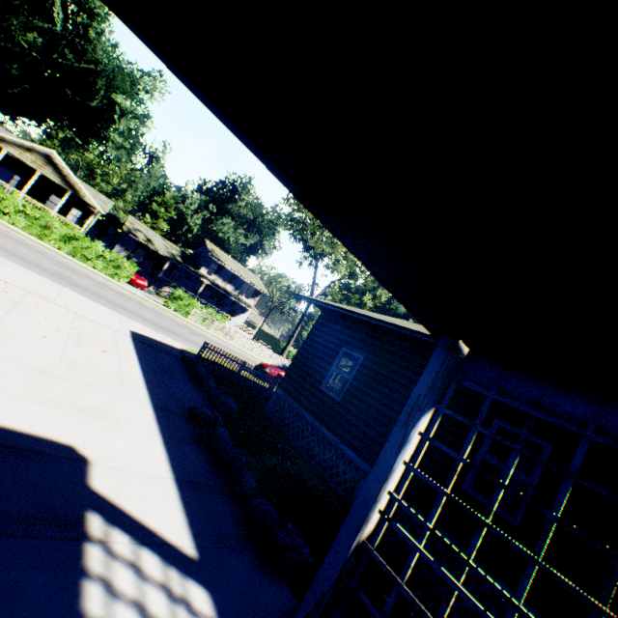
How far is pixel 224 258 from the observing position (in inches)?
1877

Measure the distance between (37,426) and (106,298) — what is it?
12951 millimetres

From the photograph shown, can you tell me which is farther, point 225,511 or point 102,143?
point 102,143

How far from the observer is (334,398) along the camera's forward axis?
9672 millimetres

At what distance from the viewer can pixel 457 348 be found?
362cm

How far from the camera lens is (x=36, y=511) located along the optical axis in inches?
118

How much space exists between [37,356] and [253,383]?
9.30m

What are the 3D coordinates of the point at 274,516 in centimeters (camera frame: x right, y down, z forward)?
(-52, 317, 473)

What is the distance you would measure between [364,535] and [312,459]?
6.68m

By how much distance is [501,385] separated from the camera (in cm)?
347

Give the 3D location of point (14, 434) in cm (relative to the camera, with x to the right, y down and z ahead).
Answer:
(-359, 152, 376)

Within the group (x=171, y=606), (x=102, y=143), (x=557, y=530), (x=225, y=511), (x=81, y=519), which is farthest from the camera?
(x=102, y=143)

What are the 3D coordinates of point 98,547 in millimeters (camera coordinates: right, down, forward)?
(-2051, 2323, 3004)

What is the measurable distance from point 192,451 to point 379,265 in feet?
16.9

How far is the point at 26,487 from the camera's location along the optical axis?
3184 millimetres

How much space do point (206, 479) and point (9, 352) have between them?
13.5ft

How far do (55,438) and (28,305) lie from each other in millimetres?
6076

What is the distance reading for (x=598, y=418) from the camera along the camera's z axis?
281cm

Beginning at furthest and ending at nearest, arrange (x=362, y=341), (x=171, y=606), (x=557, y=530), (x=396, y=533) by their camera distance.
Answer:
(x=362, y=341)
(x=396, y=533)
(x=557, y=530)
(x=171, y=606)

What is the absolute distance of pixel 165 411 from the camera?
6.81m

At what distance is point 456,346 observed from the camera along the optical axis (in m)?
3.60

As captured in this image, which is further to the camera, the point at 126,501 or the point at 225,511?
the point at 225,511
